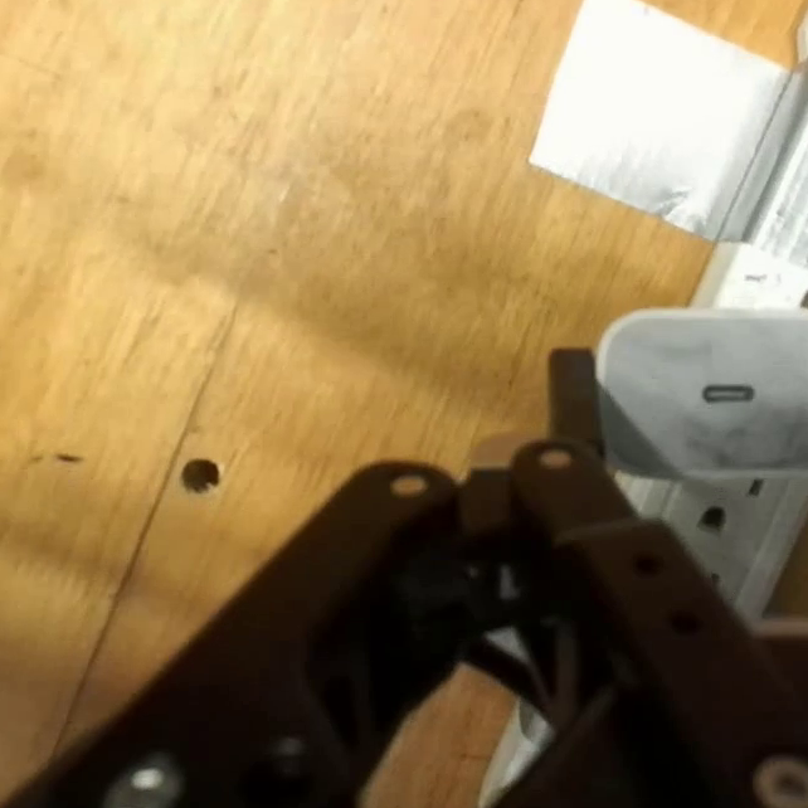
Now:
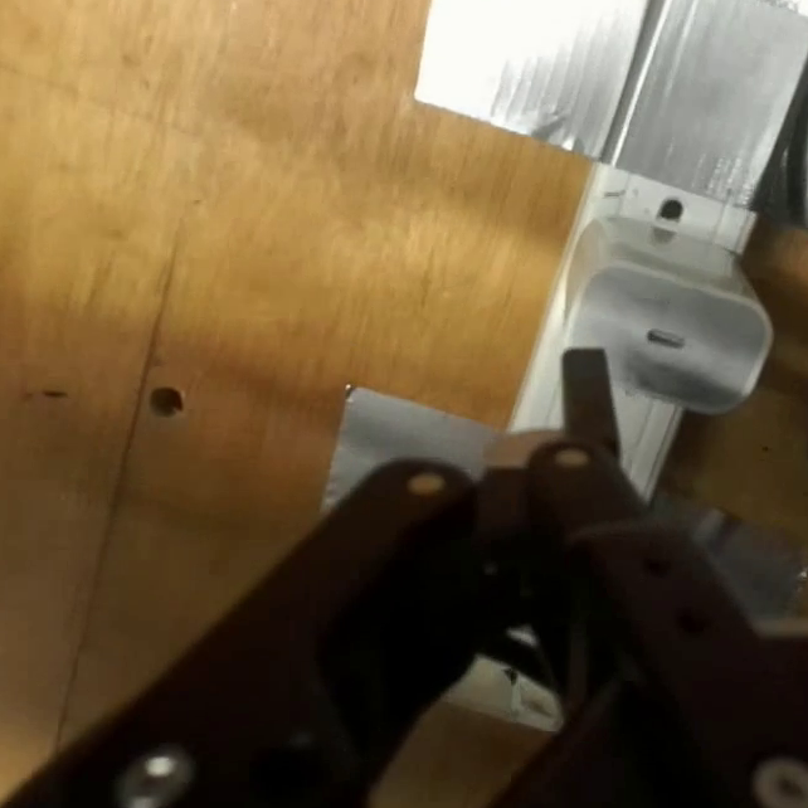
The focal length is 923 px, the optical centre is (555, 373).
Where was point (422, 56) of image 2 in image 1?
[542, 118]
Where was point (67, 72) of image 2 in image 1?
[145, 97]
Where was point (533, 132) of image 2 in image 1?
[652, 209]
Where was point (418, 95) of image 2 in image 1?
[533, 158]
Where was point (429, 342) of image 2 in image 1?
[513, 428]
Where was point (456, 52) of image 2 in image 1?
[578, 118]
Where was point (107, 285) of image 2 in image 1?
[152, 336]
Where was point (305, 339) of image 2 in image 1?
[373, 413]
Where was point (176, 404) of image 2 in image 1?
[212, 479]
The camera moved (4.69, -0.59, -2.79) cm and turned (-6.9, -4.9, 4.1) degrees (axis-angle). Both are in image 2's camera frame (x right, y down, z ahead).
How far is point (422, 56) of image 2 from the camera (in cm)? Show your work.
Match in image 1: (542, 118)
Lens distortion: small
Without the rotation = (542, 118) rotated by (6.9, 4.9, -4.1) degrees = (599, -8)
Disparity in x = 599 - 422 = 177 px
Pixels from centre = 599 - 555 = 44 px
Depth = (focal length * move right - pixels from centre * move ahead) / disparity = (923 * 4.69 - 44 * (-2.79)) / 177 = (4328.87 - (-122.76)) / 177 = 4451.63 / 177 = 25.2 cm
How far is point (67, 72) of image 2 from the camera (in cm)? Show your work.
Match in image 1: (145, 97)
Lens distortion: small
Without the rotation = (145, 97) rotated by (6.9, 4.9, -4.1) degrees = (199, 11)
Disparity in x = 199 - 67 = 132 px
Pixels from centre = 199 - 555 = -356 px
Depth = (focal length * move right - pixels from centre * move ahead) / disparity = (923 * 4.69 - (-356) * (-2.79)) / 132 = (4328.87 - 993.24) / 132 = 3335.63 / 132 = 25.3 cm
